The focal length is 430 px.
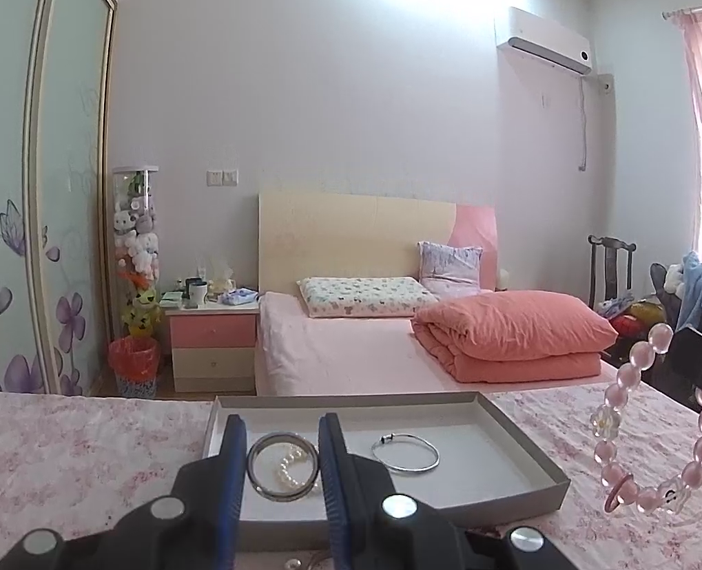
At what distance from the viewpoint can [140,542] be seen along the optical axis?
55 mm

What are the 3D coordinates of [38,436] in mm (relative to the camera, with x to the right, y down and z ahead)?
(-342, 165, 353)

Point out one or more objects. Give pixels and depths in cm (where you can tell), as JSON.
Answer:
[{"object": "white pearl bracelet", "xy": [293, 473]}, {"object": "grey tray", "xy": [526, 451], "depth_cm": 39.6}, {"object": "thin silver bracelet", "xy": [406, 454]}]

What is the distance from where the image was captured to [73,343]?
1.61 m

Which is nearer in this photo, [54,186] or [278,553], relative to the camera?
[278,553]

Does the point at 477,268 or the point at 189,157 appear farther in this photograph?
the point at 477,268

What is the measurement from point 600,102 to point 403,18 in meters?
1.77

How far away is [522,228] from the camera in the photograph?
9.082 ft

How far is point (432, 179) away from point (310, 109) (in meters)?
0.84

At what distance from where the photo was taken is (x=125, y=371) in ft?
5.90

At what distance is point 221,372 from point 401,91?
1.94m

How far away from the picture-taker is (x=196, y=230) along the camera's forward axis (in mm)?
2237

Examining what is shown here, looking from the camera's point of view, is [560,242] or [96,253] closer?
[96,253]

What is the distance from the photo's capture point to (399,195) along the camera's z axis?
2504 millimetres

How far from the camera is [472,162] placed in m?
2.59

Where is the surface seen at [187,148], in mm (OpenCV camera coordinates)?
(-877, -780, 2144)

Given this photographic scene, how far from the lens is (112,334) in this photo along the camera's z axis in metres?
2.16

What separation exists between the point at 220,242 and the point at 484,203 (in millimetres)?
1680
